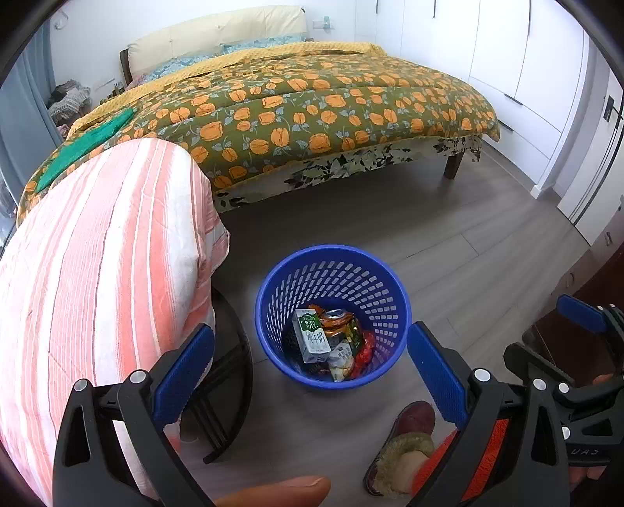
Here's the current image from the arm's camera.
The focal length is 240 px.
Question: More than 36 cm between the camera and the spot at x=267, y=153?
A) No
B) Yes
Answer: B) Yes

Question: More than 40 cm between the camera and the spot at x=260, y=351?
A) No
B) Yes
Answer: B) Yes

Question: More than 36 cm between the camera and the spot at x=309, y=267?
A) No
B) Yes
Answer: B) Yes

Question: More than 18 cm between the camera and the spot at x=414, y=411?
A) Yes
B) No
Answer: A) Yes

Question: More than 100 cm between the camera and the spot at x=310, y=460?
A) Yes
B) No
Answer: B) No

